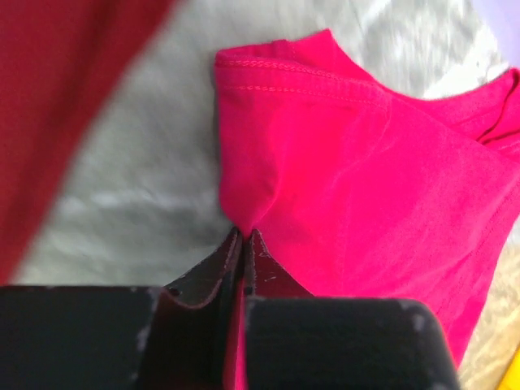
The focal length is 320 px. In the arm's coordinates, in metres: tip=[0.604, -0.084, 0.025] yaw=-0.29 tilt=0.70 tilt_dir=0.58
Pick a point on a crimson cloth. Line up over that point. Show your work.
Crimson cloth: pixel (67, 50)
Where the gripper would land: (243, 232)
Offset right in the image ≈ -0.059 m
Offset up in the image ≈ 0.076 m
Image right, in the arm's axes = (cos(yaw), sin(yaw)) = (cos(-0.29), sin(-0.29)) = (0.958, -0.286)
Image up, in the arm's axes = (-sin(yaw), cos(yaw)) = (0.286, 0.958)
Move = offset right * image right + offset up * image up = -0.059 * (0.958, -0.286) + 0.076 * (0.286, 0.958) = (-0.035, 0.090) m
Goal = tip + move = (0.604, -0.084) + (-0.035, 0.090) = (0.569, 0.006) m
Distance to move = sqrt((-0.035)^2 + 0.090^2) = 0.097 m
Lined up to begin with (within 0.02 m)? 0.097 >= 0.02, so no
